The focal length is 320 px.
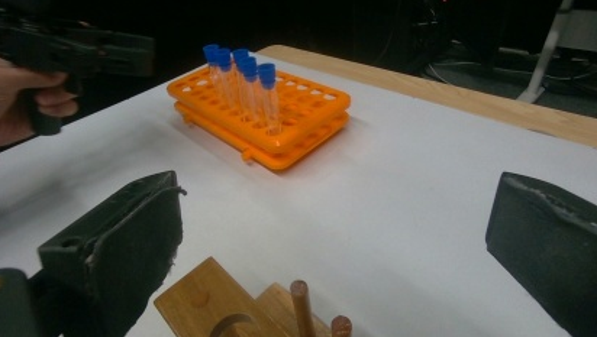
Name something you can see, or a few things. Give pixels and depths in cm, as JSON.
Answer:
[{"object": "orange tube rack", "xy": [313, 116], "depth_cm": 33.6}, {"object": "wooden peg block", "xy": [212, 307], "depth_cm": 14.9}]

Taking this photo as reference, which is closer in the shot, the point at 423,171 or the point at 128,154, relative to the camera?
the point at 423,171

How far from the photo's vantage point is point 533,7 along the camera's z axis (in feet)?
5.506

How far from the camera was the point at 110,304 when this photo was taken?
61 millimetres

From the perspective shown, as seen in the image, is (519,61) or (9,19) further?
(519,61)

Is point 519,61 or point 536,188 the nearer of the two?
point 536,188

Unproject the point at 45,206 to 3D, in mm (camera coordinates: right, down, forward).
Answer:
(-283, 42, 352)

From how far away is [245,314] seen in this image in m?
0.146

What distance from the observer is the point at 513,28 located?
5.887ft

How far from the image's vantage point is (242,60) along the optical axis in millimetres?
293

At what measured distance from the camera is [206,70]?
47.5 cm

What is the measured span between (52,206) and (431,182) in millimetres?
407

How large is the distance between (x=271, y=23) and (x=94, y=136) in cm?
124.4

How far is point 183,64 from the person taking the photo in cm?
112.4

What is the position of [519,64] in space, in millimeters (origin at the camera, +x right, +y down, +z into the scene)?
(1264, -598, 1773)

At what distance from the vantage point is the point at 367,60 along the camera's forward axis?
1635 millimetres

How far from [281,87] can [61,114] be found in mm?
237

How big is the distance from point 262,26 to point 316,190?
52.61 inches
